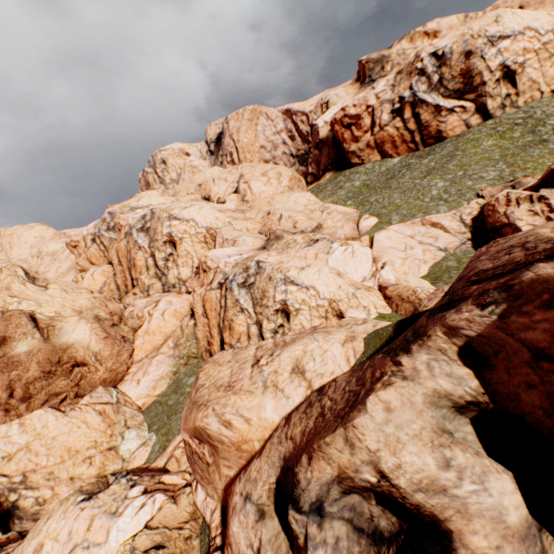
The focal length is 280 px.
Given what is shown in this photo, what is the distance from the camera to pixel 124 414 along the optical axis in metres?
22.1

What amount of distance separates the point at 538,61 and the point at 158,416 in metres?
64.7

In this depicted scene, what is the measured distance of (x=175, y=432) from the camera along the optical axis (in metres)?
19.8

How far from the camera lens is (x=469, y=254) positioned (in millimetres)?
24562

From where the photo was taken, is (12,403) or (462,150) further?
(462,150)

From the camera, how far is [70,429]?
19.1 metres

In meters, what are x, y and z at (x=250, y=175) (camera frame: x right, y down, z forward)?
(-5.34, -20.56, 56.00)

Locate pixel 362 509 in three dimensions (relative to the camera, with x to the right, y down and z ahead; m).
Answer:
(0.98, 2.68, 3.19)

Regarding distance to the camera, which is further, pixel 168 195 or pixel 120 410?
pixel 168 195

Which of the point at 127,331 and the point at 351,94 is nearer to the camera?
the point at 127,331

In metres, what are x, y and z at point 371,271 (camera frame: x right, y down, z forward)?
(8.78, -0.52, 25.66)

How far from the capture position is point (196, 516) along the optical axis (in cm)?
677

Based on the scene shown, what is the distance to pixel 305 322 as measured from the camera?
71.9 feet

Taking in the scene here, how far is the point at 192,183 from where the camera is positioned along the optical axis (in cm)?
6412

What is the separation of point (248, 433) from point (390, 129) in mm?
55406

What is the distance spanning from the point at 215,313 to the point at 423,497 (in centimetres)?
2370

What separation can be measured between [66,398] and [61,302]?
1147 centimetres

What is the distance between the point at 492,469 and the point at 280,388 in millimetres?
3716

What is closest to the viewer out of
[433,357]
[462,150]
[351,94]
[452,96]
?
[433,357]

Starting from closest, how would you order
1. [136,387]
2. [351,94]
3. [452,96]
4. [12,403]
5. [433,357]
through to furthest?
[433,357], [12,403], [136,387], [452,96], [351,94]

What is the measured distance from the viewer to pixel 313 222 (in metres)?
36.5

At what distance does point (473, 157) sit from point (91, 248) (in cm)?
6536

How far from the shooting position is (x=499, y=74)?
39.8 m
